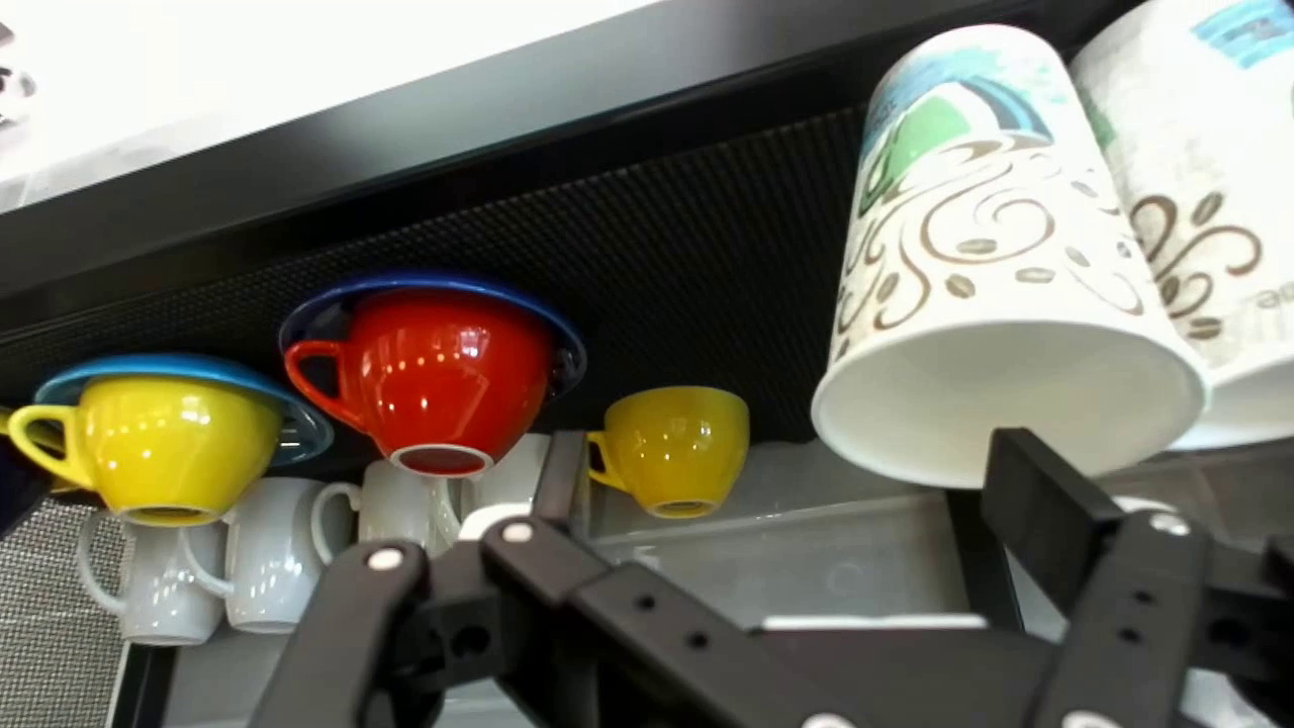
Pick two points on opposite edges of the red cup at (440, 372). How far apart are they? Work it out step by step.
Physical span ≈ 8.5 cm
Edges: (361, 312), (523, 435)
Apparent span = √((523 − 361)² + (435 − 312)²) = 203 px
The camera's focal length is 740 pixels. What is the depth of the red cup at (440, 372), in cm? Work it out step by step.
Distance from the camera = focal length × physical span / apparent span = 740 × 8.5 / 203 = 31.0 cm
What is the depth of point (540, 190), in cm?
26.8
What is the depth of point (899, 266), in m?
0.17
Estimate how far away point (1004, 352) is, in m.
0.19
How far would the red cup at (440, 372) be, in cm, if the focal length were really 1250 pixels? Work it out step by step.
Distance from the camera = focal length × physical span / apparent span = 1250 × 8.5 / 203 = 52.3 cm
